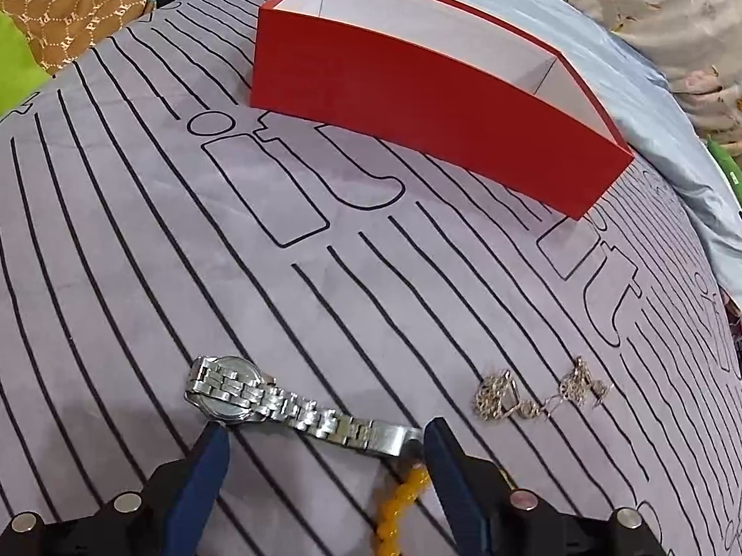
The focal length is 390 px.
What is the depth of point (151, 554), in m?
0.061
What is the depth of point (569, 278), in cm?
18.8
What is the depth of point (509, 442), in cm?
14.1
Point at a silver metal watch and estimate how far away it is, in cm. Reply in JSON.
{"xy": [228, 388], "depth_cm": 12.6}
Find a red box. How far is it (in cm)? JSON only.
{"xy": [363, 52], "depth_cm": 15.5}
